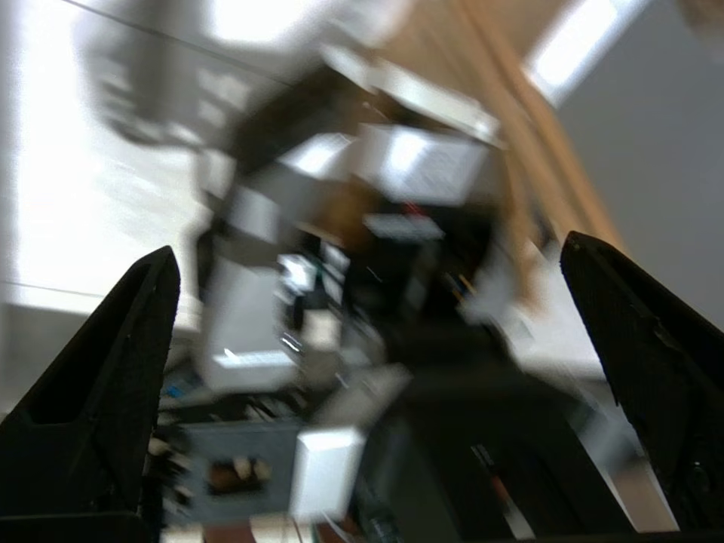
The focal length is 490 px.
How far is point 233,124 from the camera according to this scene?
77.2 centimetres

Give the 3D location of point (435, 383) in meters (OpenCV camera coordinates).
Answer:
(0.070, 0.108, 0.471)

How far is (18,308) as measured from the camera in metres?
0.976

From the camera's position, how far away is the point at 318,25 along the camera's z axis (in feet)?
2.278

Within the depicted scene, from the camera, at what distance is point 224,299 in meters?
0.725

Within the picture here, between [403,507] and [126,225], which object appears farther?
[126,225]

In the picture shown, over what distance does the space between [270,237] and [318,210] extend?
79mm

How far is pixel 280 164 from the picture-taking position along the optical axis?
0.577m

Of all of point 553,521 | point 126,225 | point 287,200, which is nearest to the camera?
point 553,521

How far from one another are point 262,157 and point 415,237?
241mm

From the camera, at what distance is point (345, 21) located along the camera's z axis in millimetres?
698

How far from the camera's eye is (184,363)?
3.840 ft

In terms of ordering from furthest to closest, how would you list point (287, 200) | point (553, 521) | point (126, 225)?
1. point (126, 225)
2. point (287, 200)
3. point (553, 521)

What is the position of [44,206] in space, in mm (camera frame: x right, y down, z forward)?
(-550, -113, 815)

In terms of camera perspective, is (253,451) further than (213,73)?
No

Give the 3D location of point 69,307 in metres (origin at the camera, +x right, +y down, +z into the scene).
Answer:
(-0.622, 0.076, 1.001)

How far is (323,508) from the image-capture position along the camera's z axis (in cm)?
46.8

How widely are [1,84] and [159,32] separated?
0.774 ft

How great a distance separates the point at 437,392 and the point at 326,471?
0.410ft

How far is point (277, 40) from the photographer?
2.288 ft

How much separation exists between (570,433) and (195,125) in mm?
670

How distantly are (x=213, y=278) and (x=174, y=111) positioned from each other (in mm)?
266

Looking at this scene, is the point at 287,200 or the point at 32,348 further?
the point at 32,348
